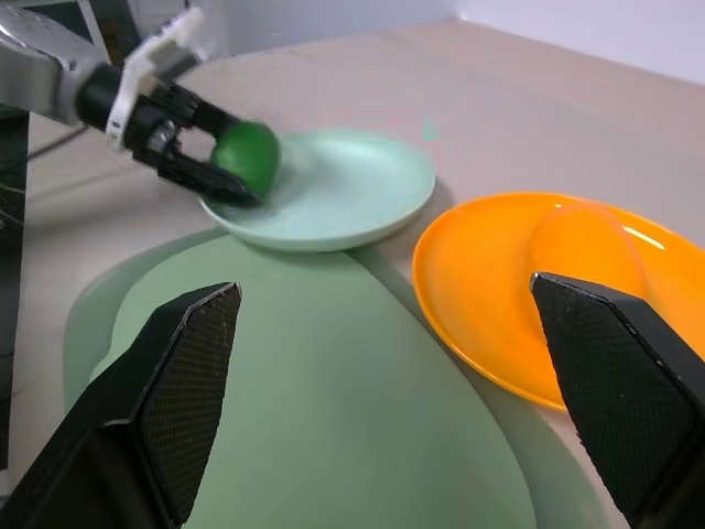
<question>Relative to the spot at [294, 494], how far back does the spot at [96, 79] sit?
(A) 26mm (B) 115mm (C) 70mm (D) 42mm</question>
<answer>B</answer>
<question>How much distance separates the camera from the spot at [676, 212]?
(A) 340mm (B) 518mm</question>
<answer>A</answer>
<question>Distance from the spot at [453, 238] to the spot at [294, 494]?
(A) 1838mm (B) 195mm (C) 870mm (D) 412mm</question>
<answer>B</answer>
<question>Of the spot at [453, 238] and the spot at [552, 495], which sits deeper in the scene?
(A) the spot at [552, 495] (B) the spot at [453, 238]</question>
<answer>B</answer>
<question>From the camera's point of view, which is nearer: the spot at [378, 211] or the spot at [118, 115]?
(A) the spot at [118, 115] (B) the spot at [378, 211]</question>
<answer>A</answer>
<question>How far off is the spot at [96, 79] from the spot at [552, 495]?
(A) 781mm (B) 178mm (C) 373mm</question>
<answer>C</answer>
